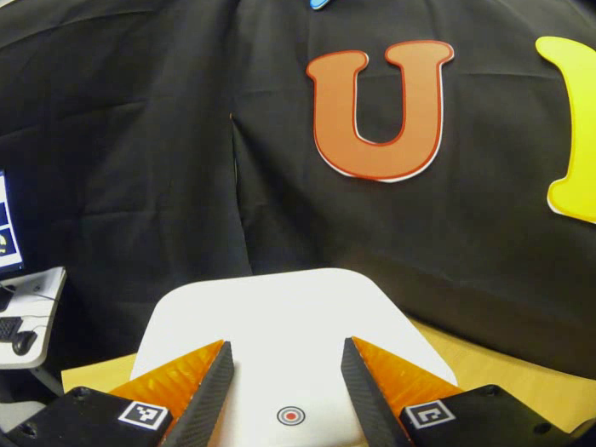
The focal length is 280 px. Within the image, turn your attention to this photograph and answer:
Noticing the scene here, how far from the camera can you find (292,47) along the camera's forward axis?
535mm

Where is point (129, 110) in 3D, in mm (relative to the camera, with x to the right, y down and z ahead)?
(-463, -363, 590)

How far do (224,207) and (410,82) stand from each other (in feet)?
2.024

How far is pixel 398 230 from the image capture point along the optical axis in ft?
1.543

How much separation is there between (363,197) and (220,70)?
0.573 meters

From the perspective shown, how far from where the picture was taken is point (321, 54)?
1.596ft

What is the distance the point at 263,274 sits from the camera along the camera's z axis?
0.849 metres

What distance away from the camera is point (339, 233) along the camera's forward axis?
0.582m

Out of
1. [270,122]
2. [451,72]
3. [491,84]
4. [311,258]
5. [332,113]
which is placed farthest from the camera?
[311,258]

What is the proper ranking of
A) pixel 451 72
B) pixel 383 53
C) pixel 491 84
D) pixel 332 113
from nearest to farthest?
pixel 491 84
pixel 451 72
pixel 383 53
pixel 332 113

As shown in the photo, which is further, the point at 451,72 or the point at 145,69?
the point at 145,69

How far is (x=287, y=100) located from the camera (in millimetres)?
587

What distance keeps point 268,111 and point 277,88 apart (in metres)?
0.069

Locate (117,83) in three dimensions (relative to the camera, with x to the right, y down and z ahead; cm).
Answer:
(-49.9, -45.2, 53.6)

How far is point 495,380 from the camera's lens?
319 mm

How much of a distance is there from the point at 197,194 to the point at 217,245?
0.191 m

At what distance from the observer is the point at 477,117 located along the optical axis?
312 mm

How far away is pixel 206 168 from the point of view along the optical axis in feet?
2.392

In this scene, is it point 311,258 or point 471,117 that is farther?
point 311,258

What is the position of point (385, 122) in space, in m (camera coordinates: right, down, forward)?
(0.153, -0.203, 0.432)

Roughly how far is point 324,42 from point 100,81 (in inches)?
23.96

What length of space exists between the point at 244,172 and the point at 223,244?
26.2cm
